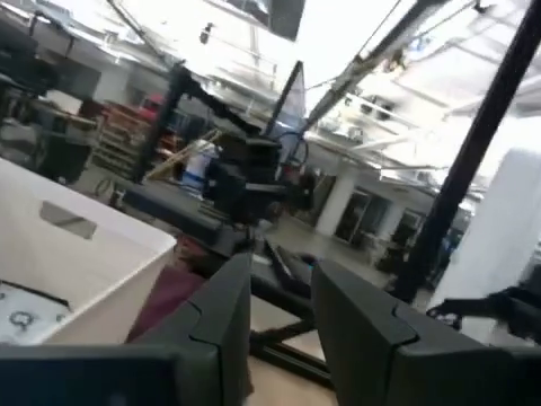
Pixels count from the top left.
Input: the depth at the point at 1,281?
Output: It's roughly 47 centimeters from the lens.
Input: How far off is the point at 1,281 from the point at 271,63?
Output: It comes to 498 centimeters.
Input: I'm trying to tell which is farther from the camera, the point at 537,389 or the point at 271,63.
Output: The point at 271,63, I'd say.
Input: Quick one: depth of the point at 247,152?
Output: Looks like 65 centimeters.
